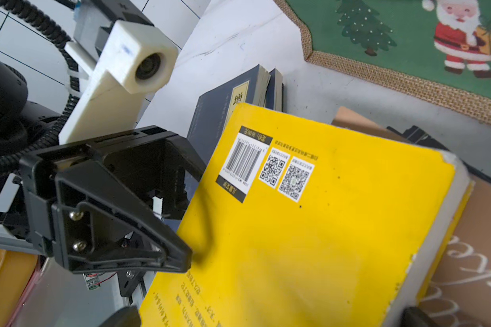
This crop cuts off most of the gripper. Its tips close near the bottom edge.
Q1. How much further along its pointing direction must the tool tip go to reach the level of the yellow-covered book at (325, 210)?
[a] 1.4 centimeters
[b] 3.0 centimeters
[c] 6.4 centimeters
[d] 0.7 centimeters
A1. [b]

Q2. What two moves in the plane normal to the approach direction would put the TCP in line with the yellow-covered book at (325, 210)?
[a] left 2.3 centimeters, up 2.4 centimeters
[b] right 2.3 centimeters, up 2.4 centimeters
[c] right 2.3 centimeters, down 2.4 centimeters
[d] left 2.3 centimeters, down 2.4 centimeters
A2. [b]

